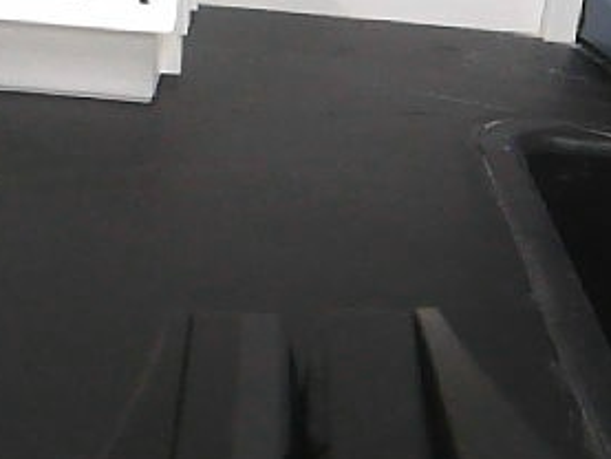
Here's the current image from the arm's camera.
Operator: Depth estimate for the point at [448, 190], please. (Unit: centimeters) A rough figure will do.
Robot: around 59 centimeters
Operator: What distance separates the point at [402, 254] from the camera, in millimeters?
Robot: around 520 millimeters
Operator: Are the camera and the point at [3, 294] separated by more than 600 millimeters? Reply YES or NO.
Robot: NO
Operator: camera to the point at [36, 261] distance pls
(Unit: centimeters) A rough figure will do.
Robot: around 48 centimeters
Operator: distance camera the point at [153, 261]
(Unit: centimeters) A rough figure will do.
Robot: around 49 centimeters
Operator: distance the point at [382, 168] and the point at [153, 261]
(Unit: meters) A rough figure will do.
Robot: around 0.16 meters
